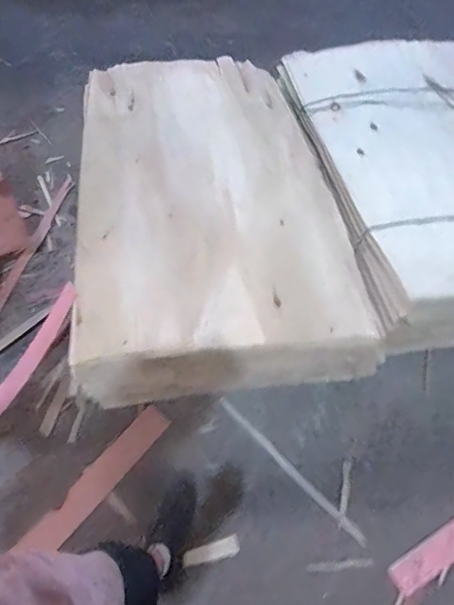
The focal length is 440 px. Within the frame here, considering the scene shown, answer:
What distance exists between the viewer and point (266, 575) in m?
1.279

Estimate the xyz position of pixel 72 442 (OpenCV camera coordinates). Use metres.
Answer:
(-0.490, 0.438, 1.360)

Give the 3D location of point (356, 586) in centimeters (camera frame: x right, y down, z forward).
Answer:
(34.8, 77.2, 128.1)

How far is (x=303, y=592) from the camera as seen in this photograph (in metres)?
1.276

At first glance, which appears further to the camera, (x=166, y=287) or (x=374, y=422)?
(x=374, y=422)

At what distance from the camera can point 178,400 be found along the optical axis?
144.4cm

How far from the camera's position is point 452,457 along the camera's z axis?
149.8 cm

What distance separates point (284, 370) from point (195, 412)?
338 millimetres

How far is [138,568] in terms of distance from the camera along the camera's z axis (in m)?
0.997

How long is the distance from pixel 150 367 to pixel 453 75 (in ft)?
5.636

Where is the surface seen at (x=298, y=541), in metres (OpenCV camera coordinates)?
(0.199, 0.683, 1.322)

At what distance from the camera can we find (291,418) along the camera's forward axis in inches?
57.77

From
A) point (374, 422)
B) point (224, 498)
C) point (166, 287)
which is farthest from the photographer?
point (374, 422)

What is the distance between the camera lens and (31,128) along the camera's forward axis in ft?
6.889

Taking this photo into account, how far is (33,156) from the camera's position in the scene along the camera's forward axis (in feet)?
6.774

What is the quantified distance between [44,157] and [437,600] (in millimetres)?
2237

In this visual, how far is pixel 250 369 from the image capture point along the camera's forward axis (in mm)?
1250

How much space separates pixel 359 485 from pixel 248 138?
119.7 centimetres

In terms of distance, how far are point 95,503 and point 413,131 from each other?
5.402 ft

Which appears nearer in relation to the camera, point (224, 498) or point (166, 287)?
point (166, 287)

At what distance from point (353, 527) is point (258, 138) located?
128.5cm

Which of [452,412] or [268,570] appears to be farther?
[452,412]

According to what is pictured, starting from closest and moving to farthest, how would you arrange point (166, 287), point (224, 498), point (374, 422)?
point (166, 287)
point (224, 498)
point (374, 422)
